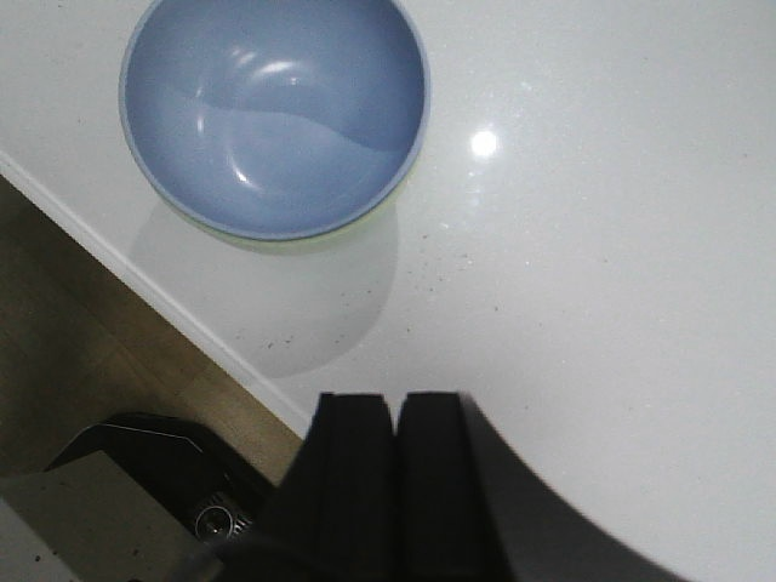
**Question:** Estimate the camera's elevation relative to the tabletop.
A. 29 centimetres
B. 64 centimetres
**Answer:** A.

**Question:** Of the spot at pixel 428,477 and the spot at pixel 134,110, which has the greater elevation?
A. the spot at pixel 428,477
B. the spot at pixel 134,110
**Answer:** A.

